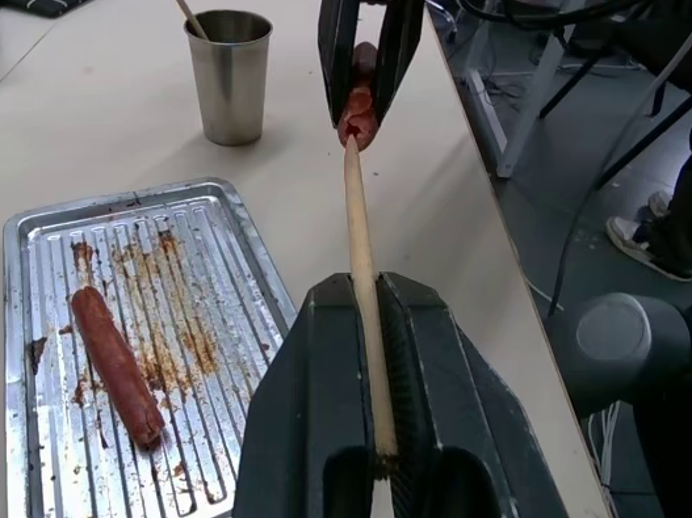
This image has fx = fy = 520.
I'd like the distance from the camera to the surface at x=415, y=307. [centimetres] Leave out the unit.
8
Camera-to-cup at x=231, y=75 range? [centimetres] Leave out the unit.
38
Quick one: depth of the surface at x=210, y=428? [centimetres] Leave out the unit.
24
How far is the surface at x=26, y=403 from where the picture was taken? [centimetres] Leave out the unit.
23
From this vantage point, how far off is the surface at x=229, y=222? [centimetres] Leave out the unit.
34
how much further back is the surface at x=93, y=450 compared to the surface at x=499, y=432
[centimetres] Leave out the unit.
16
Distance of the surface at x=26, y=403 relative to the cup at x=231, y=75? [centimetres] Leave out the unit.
26
